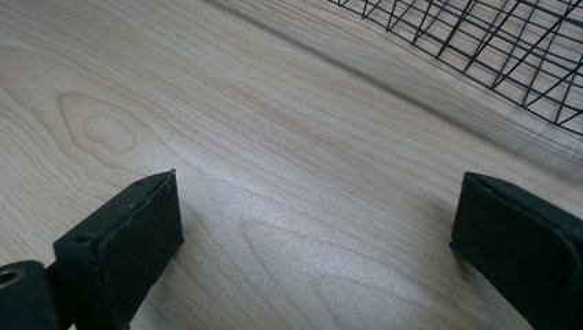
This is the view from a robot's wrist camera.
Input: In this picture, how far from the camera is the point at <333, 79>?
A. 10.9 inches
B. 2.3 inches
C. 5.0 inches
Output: C
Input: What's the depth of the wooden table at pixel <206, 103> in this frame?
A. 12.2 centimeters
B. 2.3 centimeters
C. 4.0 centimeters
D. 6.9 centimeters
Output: A
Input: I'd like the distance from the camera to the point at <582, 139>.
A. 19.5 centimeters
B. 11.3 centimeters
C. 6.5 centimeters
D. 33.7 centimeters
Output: B
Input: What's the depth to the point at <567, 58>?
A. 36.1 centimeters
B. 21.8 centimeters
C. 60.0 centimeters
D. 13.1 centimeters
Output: D
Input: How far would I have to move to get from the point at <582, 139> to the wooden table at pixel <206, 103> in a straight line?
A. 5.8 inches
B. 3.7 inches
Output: A
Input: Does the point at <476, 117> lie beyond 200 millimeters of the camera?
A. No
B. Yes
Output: A
